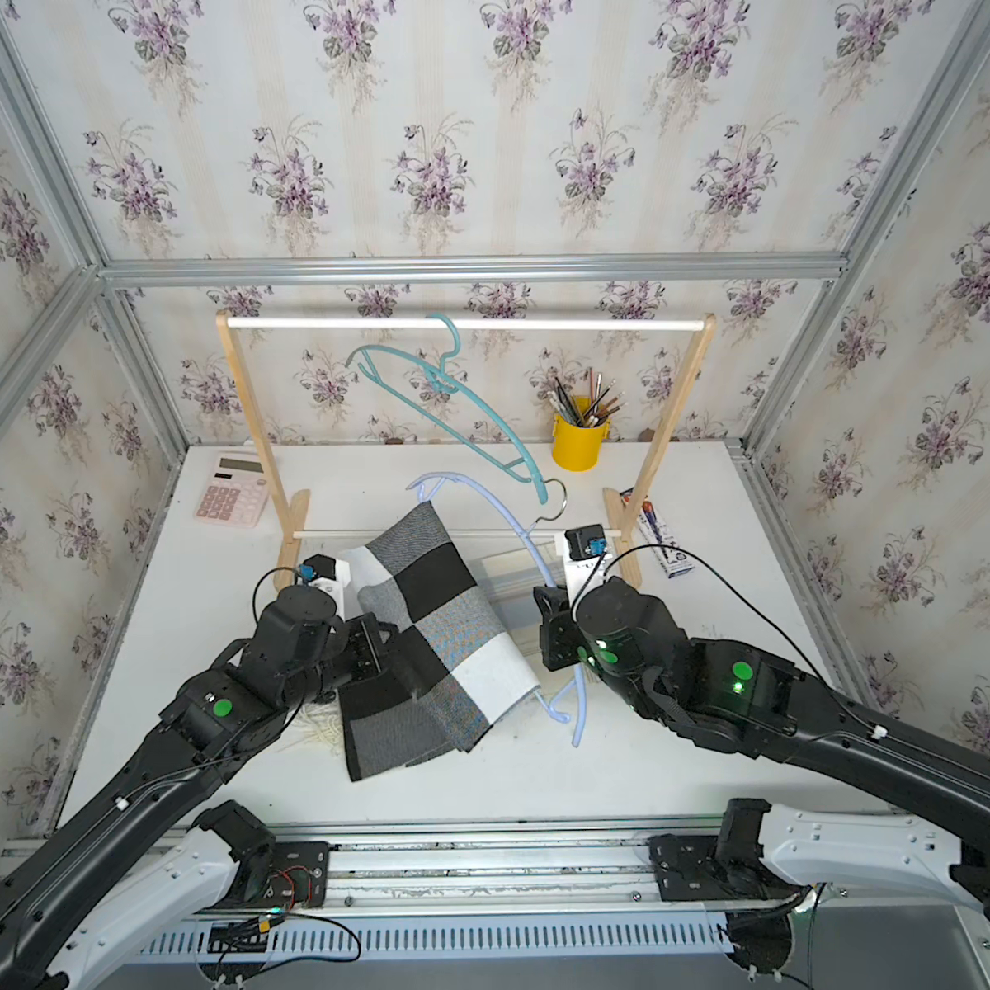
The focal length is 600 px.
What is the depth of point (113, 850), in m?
0.441
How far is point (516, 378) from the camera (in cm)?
116.1
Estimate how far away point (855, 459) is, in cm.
100.2
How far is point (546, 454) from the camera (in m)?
1.227
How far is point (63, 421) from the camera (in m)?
0.915
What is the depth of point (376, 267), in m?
0.996
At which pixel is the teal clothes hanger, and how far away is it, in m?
(509, 469), 0.819 m
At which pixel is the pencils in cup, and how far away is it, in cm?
(601, 403), 114.1 cm
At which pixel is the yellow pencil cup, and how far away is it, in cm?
(577, 448), 116.7 cm
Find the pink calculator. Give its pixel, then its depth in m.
(233, 491), 1.129 m
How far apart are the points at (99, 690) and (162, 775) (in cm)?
57.6
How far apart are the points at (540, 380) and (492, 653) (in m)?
0.630
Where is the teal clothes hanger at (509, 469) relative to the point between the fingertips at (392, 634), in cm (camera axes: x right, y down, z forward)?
15.3, -20.9, 7.0
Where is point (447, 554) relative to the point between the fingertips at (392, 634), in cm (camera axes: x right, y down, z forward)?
6.9, -9.4, 4.6
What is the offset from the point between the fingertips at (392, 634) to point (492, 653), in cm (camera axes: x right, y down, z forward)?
12.3, 1.7, -2.9
